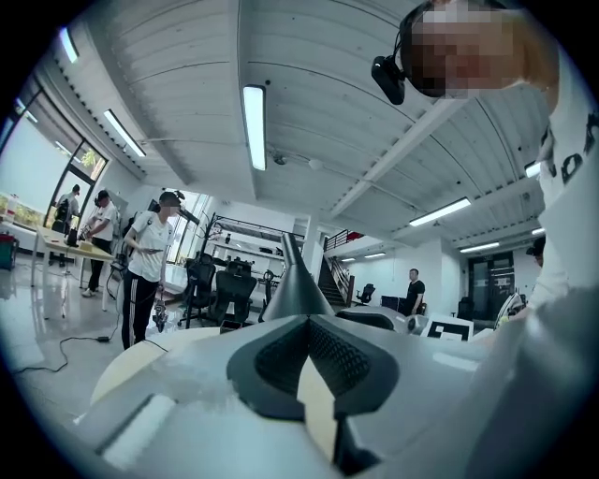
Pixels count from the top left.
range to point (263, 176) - 231.2 cm
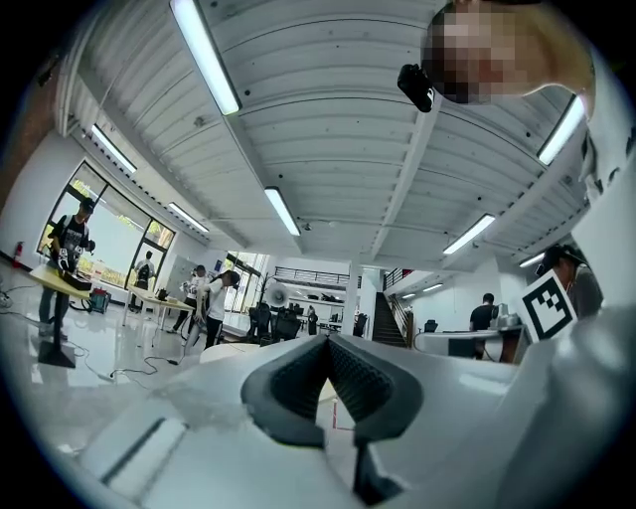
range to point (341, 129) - 116.1 cm
